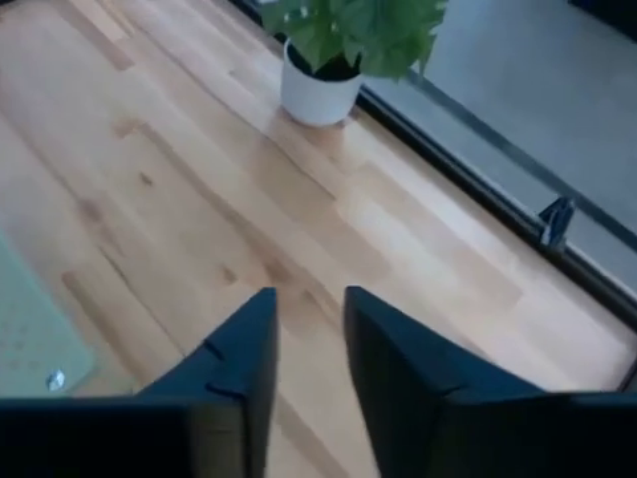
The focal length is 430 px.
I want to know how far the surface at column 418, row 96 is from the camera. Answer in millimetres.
1880 mm
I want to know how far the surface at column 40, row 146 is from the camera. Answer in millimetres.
457 mm
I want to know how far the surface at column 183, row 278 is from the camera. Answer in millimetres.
415 mm
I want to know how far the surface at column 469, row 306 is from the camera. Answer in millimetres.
455 mm
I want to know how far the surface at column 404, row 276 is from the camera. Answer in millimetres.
458 mm
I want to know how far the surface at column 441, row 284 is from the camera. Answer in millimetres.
461 mm
